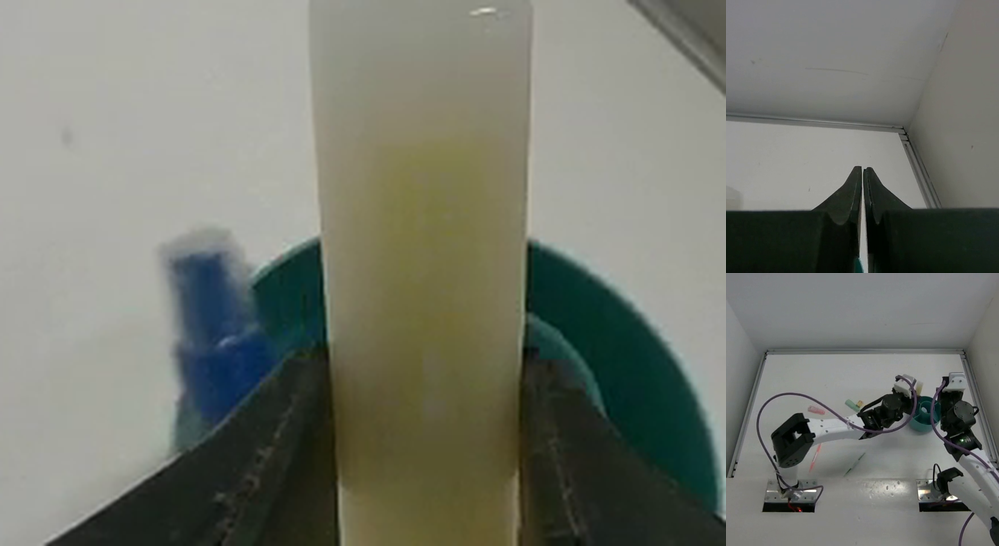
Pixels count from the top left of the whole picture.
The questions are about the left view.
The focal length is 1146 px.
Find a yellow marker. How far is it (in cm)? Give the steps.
Location: (421, 185)
Opposite edges: (330, 354), (520, 354)
Size in the image = 520 - 330 = 190 px
True size ~ 2.2 cm
Depth = focal length * true size / size in the image = 1146 * 2.2 / 190 = 13.3 cm
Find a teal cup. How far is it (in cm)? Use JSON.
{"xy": [660, 418], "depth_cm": 34.2}
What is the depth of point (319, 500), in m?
0.122
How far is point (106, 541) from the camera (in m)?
0.088
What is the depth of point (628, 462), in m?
0.105
